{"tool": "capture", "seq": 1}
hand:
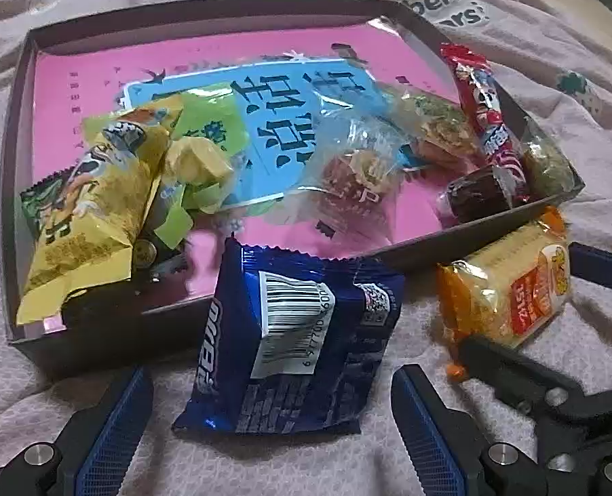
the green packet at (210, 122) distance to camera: 200 mm
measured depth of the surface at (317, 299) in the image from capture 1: 118 mm
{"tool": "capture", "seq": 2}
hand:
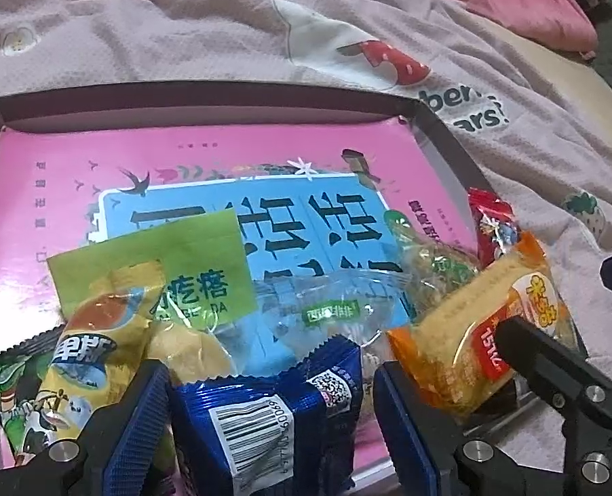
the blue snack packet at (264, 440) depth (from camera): 104 mm
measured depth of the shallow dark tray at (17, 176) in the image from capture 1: 155 mm
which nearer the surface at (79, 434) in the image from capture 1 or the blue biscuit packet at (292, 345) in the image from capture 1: The surface at (79, 434) in the image from capture 1
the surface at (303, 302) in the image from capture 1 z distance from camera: 116 mm
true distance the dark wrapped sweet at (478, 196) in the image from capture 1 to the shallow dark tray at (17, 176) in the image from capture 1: 216 mm
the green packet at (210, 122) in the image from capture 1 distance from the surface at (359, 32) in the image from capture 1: 188 mm
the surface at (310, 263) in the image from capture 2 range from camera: 212 mm
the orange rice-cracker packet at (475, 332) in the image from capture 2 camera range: 158 mm
